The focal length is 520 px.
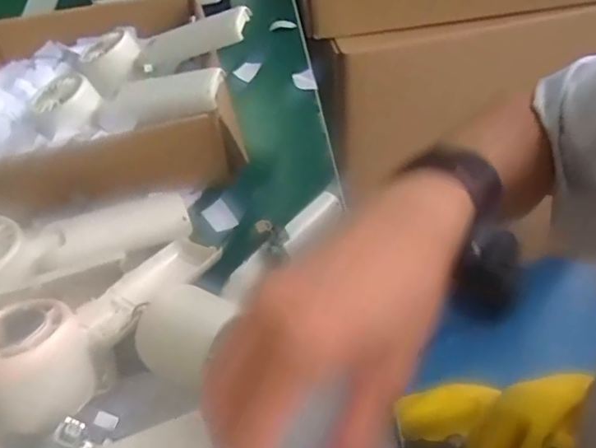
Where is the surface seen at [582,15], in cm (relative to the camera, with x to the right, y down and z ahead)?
(41.3, -30.2, 75.4)

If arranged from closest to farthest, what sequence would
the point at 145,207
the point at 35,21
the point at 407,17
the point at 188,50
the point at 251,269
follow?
the point at 251,269
the point at 145,207
the point at 188,50
the point at 35,21
the point at 407,17

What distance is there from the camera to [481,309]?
1.443ft

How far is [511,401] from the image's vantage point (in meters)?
0.383

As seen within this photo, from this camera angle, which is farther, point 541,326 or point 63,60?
point 63,60

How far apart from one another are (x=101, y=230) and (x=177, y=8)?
247 millimetres

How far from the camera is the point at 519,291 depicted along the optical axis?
0.425 m

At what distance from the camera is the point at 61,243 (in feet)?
1.205

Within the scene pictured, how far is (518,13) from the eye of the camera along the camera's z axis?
0.723 metres

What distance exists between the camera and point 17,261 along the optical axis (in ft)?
1.178

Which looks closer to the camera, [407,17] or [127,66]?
[127,66]

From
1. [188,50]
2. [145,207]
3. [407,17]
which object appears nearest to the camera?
[145,207]

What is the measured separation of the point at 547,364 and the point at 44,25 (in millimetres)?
550

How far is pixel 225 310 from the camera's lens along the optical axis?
0.321 m

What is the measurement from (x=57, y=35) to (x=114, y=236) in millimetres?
253

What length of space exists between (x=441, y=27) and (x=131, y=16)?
0.416 metres

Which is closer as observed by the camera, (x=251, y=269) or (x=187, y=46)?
(x=251, y=269)

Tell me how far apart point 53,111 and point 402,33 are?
472 mm

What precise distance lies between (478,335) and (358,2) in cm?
50.8

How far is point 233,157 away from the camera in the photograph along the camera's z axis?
0.418 meters

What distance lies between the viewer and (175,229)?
390 mm

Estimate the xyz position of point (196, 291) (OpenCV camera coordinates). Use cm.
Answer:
(-6.4, 4.3, 33.1)

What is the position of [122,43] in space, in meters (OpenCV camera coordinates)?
(-0.159, -0.163, 0.473)
